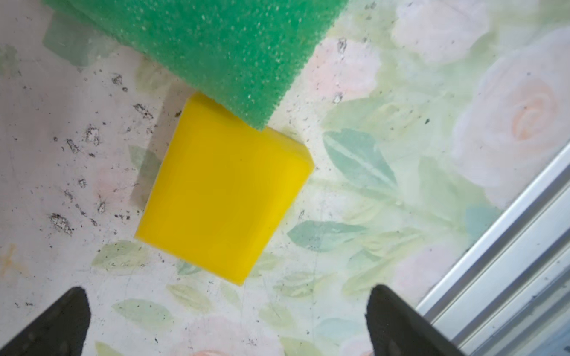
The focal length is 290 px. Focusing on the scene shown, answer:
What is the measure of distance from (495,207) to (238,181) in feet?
0.513

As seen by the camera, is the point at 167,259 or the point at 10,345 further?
the point at 167,259

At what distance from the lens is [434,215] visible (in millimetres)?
201

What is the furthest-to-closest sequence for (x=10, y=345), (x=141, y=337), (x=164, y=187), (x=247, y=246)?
(x=141, y=337), (x=247, y=246), (x=164, y=187), (x=10, y=345)

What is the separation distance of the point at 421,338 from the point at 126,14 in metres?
0.134

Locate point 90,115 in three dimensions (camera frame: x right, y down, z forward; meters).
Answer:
(-0.116, -0.034, 0.150)

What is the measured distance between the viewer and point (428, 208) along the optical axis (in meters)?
0.199

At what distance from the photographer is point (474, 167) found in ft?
0.621

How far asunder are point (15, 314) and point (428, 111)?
12.92 inches

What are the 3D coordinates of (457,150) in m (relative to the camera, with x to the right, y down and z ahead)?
(0.094, -0.016, 0.183)

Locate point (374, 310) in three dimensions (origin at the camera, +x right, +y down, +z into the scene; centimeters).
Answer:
(2.7, 3.9, 10.6)

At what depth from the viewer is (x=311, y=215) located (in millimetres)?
194

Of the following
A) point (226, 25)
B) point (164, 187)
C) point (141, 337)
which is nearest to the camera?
point (226, 25)

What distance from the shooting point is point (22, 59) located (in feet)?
0.434

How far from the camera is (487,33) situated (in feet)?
0.517

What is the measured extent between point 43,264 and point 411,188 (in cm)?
25.8

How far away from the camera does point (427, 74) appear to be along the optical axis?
0.535 ft

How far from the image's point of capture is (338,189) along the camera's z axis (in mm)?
187

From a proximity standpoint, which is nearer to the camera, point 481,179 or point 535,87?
point 535,87

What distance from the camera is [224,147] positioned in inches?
5.58

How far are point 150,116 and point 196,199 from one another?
5.4cm

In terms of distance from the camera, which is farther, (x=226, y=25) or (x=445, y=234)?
(x=445, y=234)

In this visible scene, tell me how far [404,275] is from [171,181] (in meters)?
0.165
